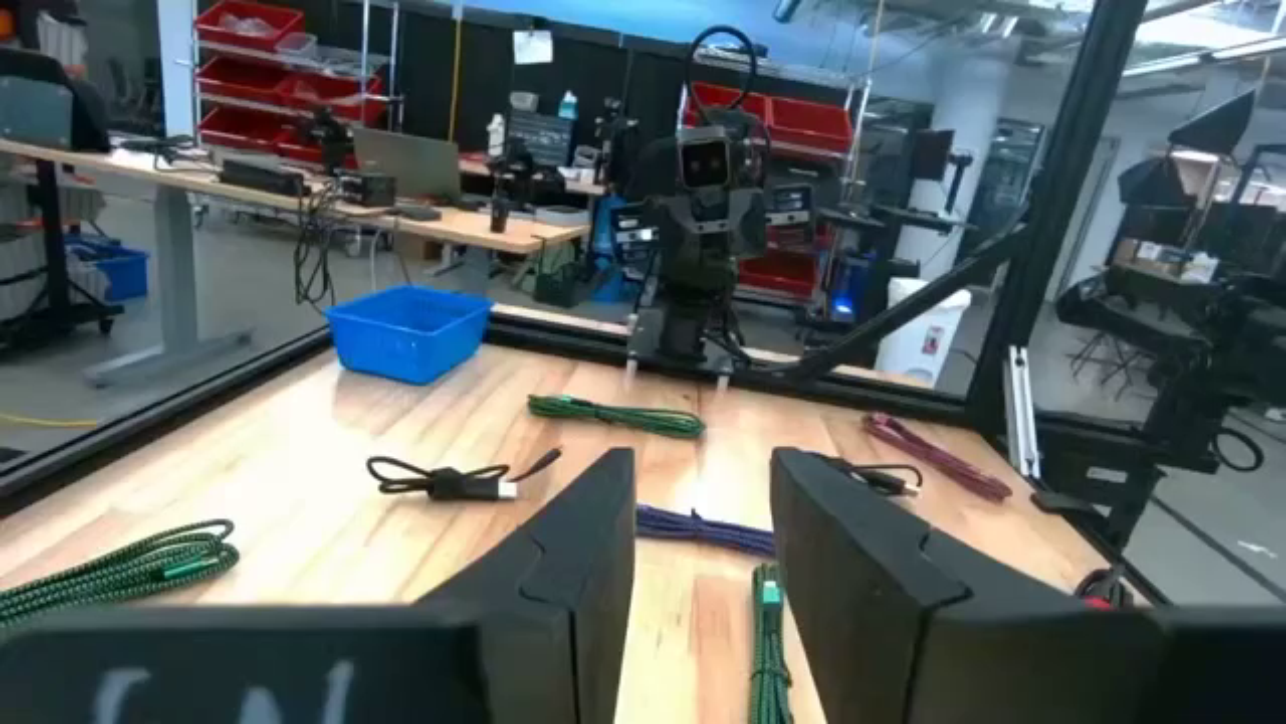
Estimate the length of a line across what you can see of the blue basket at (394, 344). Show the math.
Real size ~ 14.8 cm
Edge pixels: (331, 320), (477, 345)
Size in pixels = sqrt((477 - 331)**2 + (345 - 320)**2) = 148 px
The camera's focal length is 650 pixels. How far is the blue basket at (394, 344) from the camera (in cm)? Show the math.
Distance from the camera = focal length * real size / size in pixels = 650 * 14.8 / 148 = 65.0 cm
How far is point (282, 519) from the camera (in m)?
0.40
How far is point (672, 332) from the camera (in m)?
0.76
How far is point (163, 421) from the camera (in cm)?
46.9
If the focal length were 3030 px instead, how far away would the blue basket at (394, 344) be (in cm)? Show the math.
Distance from the camera = focal length * real size / size in pixels = 3030 * 14.8 / 148 = 303.0 cm
